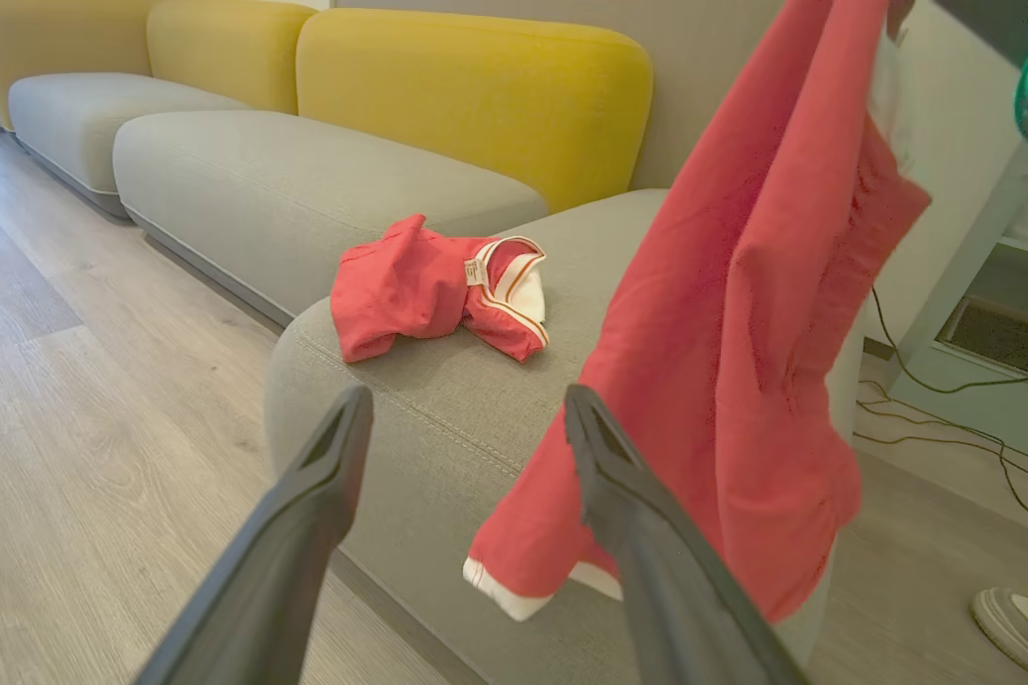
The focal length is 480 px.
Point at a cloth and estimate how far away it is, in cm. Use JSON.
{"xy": [424, 281], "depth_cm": 43.6}
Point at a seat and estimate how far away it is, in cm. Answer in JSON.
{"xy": [261, 189], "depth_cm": 94.9}
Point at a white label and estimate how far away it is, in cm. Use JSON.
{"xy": [477, 276], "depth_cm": 46.2}
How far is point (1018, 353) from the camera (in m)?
1.00
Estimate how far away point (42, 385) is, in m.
0.88
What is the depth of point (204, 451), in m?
0.79
